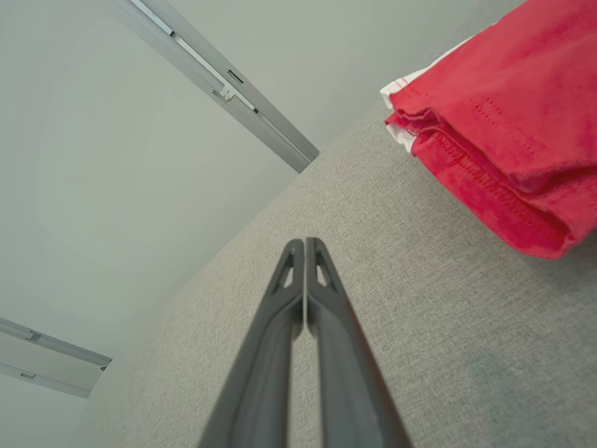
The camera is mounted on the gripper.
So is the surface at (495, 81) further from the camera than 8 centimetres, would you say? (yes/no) Yes
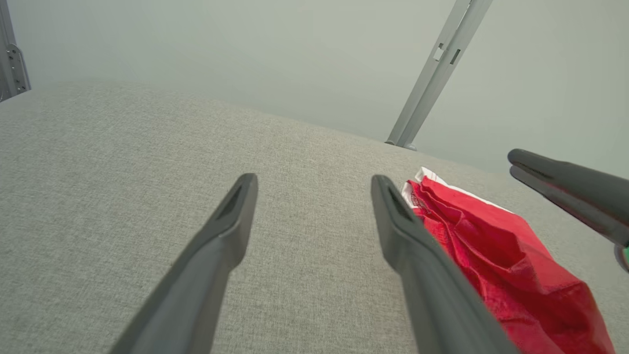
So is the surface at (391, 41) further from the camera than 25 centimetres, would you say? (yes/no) Yes
